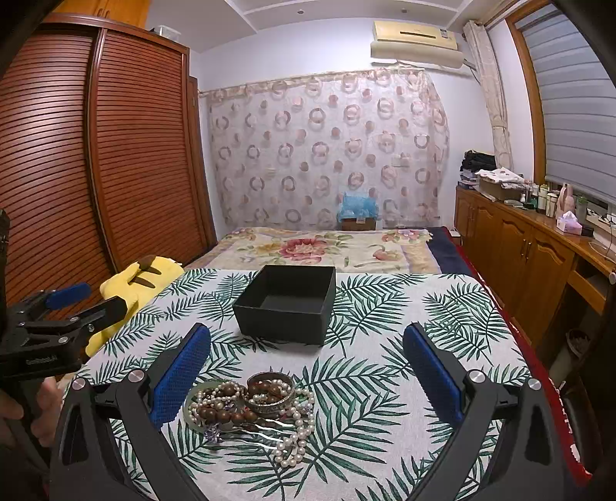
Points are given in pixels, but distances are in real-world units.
line length the spot at pixel (238, 131) to the spot at pixel (143, 276) = 1.86 m
line length the spot at pixel (218, 158) to the spot at pixel (155, 165) = 1.30 m
line length the spot at pixel (342, 395) to the spot at pixel (280, 103) = 2.30 m
closest between the spot at pixel (143, 276) and the spot at pixel (218, 158) = the spot at pixel (143, 276)
